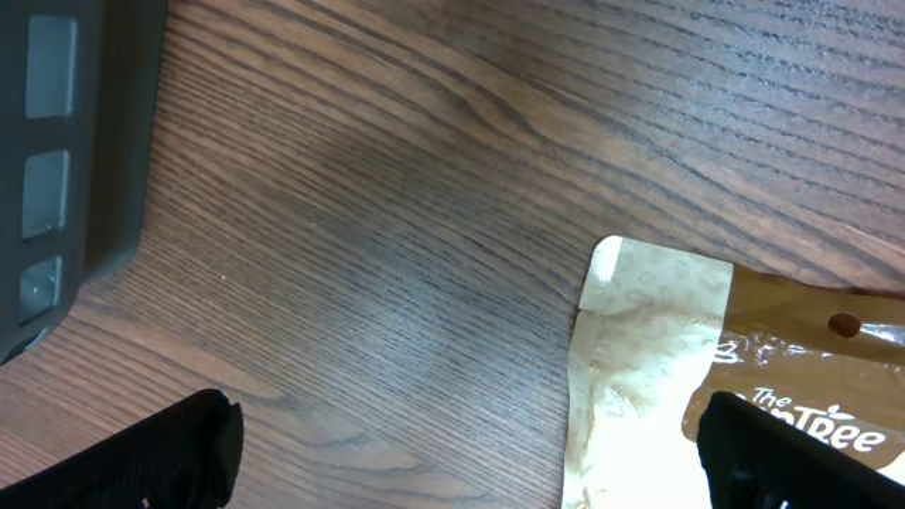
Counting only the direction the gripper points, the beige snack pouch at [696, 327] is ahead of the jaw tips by 6.1 cm.
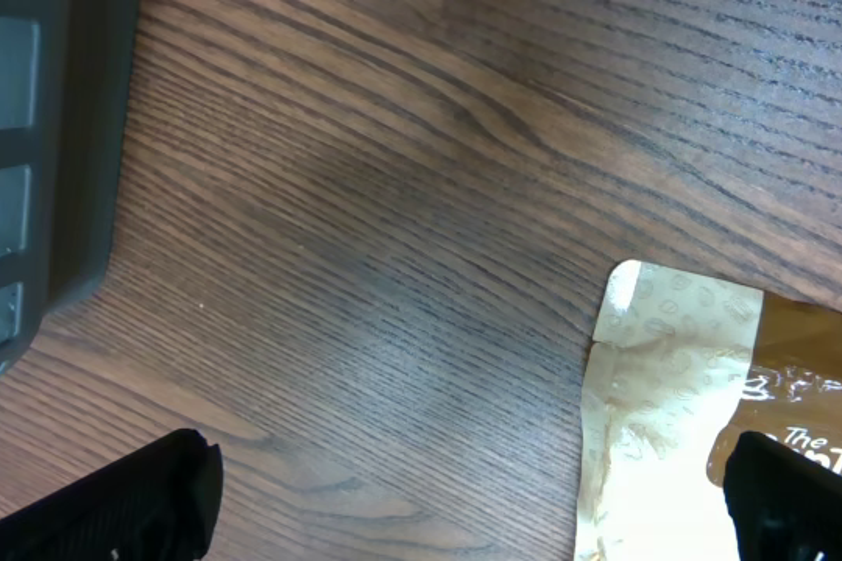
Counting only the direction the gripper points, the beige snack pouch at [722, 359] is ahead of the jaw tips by 6.1 cm.
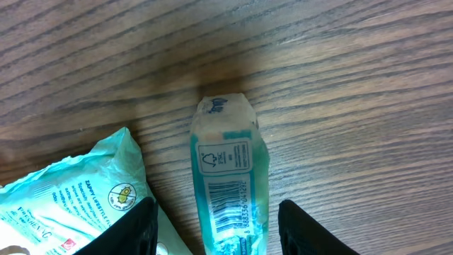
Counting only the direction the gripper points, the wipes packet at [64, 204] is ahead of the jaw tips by 0.7 cm.
